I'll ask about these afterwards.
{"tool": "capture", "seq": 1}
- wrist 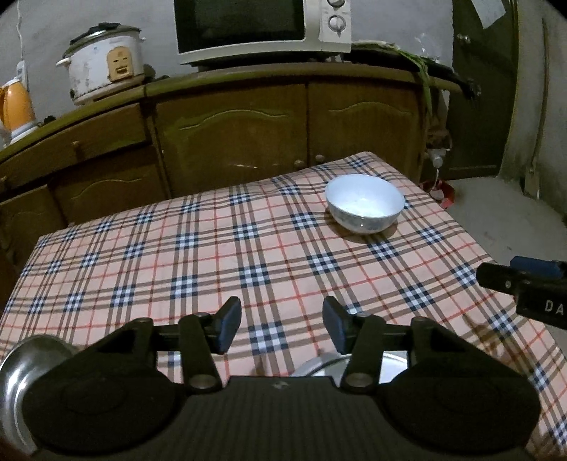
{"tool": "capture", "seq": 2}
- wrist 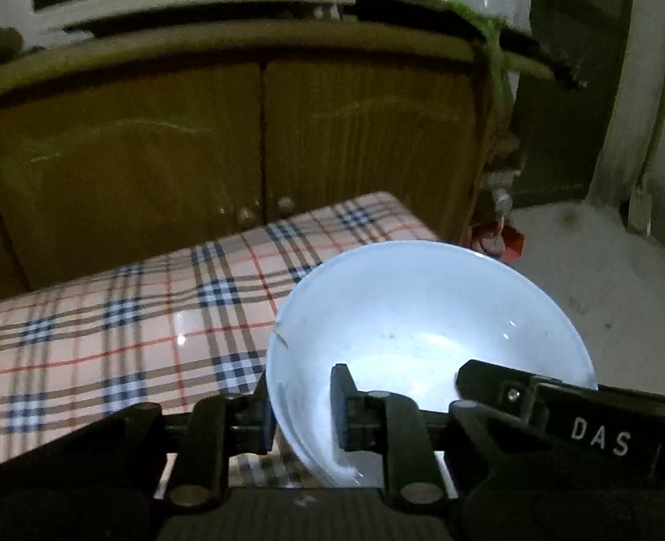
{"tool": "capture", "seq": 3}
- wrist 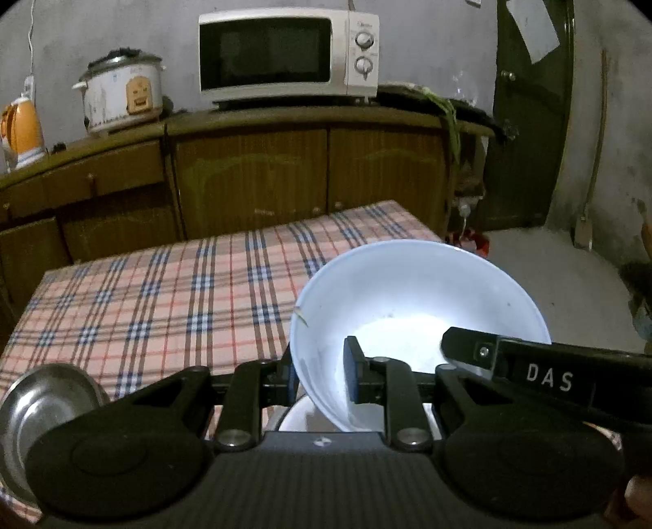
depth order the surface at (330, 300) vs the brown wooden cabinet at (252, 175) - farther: the brown wooden cabinet at (252, 175)
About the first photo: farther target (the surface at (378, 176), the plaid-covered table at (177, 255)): the surface at (378, 176)
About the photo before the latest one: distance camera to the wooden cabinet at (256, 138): 487 mm
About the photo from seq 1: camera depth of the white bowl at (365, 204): 444 mm
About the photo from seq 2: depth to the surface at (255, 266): 427 mm
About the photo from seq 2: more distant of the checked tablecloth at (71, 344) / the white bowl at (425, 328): the checked tablecloth
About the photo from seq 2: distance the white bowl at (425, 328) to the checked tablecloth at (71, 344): 323 mm
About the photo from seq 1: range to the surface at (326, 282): 350 mm
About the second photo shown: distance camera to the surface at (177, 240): 528 mm
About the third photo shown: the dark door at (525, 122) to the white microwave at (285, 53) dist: 1466 mm
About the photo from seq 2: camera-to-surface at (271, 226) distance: 513 mm
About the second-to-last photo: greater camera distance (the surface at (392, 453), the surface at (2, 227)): the surface at (2, 227)
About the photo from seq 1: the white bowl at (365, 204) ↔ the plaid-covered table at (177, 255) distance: 328 mm
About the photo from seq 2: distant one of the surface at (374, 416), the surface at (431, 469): the surface at (374, 416)
